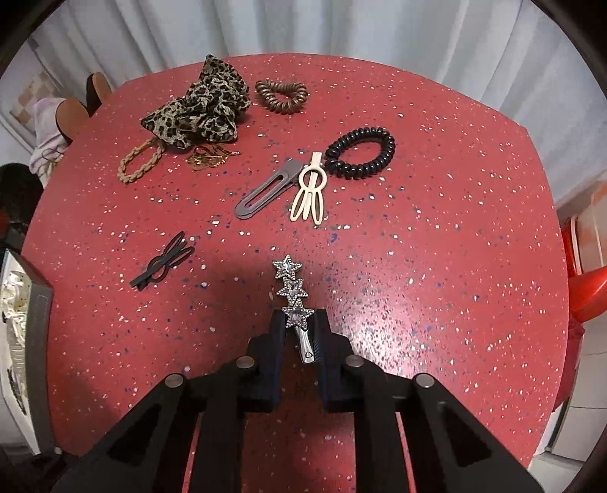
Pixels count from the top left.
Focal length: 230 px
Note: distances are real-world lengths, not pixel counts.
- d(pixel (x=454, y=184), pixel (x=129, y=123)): 15.4 inches.
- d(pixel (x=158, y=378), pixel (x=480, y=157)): 13.6 inches.
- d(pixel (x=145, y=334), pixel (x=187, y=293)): 1.9 inches.
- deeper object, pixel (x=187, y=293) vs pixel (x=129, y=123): Pixel (x=129, y=123).
